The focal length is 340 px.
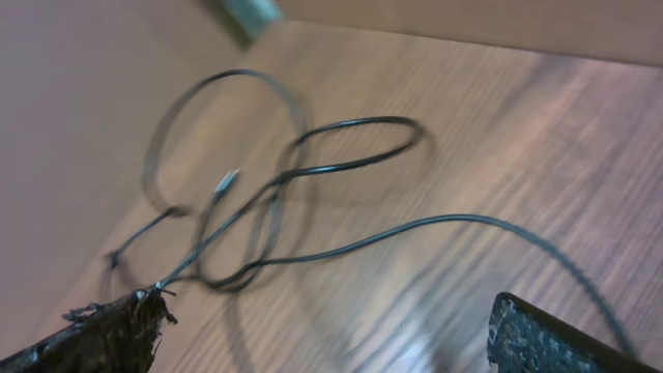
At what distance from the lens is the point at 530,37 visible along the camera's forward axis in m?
0.241

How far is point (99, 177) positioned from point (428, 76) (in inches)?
16.43

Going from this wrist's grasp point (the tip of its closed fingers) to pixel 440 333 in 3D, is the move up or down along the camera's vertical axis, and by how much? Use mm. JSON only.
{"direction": "down", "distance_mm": 54}

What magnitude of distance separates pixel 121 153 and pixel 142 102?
74 millimetres

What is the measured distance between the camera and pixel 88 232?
448 millimetres

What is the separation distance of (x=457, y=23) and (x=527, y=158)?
130 millimetres

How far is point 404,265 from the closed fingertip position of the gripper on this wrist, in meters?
0.146

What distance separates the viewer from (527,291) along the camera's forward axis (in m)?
0.187

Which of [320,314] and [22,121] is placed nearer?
[320,314]

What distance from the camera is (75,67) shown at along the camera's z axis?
1.224 ft

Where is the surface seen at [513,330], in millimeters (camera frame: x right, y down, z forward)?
(47, 37, 84)

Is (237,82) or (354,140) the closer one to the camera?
(354,140)

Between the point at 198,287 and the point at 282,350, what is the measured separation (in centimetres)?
12.1

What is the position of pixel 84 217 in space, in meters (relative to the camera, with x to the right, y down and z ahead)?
(-0.321, 0.042, 0.437)

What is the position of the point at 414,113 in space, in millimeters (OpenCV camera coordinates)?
(72, -60, 282)

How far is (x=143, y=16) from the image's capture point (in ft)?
1.302

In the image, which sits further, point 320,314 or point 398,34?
point 398,34

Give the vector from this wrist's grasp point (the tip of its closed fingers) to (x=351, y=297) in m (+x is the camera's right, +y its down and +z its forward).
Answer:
(0.017, 0.046, 0.145)

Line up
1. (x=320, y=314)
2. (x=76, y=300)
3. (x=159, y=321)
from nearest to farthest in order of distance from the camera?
1. (x=159, y=321)
2. (x=320, y=314)
3. (x=76, y=300)

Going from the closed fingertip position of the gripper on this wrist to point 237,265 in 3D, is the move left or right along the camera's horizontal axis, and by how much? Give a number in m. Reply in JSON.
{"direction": "left", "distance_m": 0.084}

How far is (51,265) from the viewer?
434mm

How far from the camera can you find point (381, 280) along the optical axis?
0.767 feet

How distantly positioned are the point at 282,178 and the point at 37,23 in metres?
0.299

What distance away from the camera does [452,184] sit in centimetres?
23.8

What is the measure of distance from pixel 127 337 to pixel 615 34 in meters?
0.283

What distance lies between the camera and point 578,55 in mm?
229

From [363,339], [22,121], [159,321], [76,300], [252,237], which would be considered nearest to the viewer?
[159,321]
